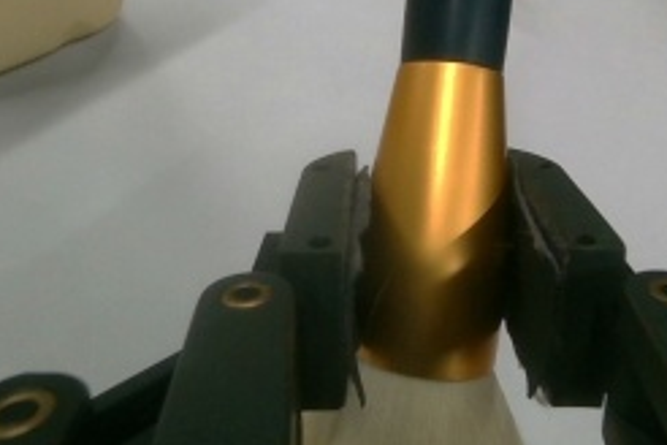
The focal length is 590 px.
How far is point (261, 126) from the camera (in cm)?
21.5
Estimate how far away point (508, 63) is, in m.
0.279
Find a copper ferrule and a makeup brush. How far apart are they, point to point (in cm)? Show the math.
Copper ferrule: pixel (429, 299), depth ≈ 7.8 cm
Makeup brush: pixel (429, 438), depth ≈ 7.9 cm
Difference across the image ≈ 1.9 cm
Depth difference = 7.9 - 7.8 = 0.1 cm
Distance = sqrt(difference across the image^2 + depth difference^2) = sqrt(1.9^2 + 0.1^2) = 1.9 cm
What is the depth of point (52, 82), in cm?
20.2
